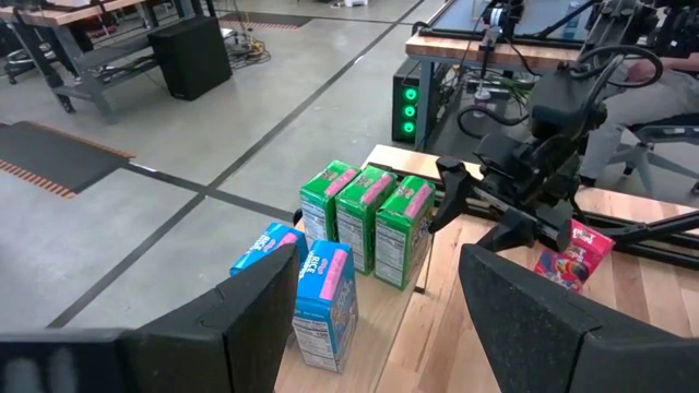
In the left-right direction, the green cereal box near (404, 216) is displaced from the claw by forty-four millimetres to the right.
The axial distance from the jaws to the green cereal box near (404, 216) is two hundred forty-four millimetres.
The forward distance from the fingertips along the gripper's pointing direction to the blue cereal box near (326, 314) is one hundred fifty-one millimetres.
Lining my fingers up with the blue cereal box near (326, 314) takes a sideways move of thirty-two millimetres to the left.
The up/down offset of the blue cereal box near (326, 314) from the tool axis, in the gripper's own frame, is one hundred thirty-eight millimetres down.
